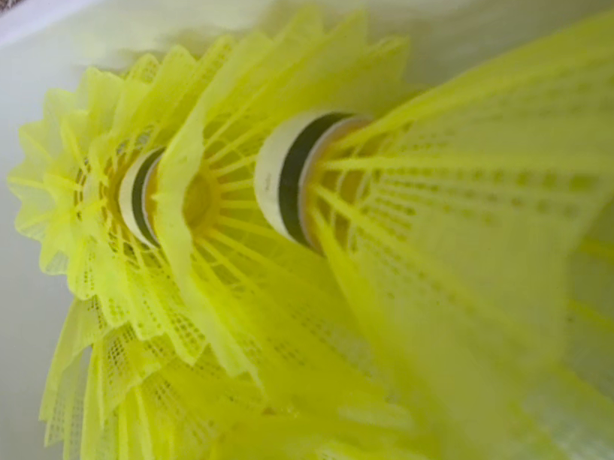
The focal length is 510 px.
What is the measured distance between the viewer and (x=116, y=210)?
0.370 ft

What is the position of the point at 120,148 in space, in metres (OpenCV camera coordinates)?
(-0.043, -0.017, 0.109)

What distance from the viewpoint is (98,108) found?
114mm

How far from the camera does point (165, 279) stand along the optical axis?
113mm

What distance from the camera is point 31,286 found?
7.54 inches

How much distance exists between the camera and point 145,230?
10.7 centimetres

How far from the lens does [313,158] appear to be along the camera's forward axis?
0.092 m

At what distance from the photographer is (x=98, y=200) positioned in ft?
0.374

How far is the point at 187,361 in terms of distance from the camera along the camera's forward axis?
0.115m

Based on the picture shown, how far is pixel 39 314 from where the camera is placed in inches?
7.65
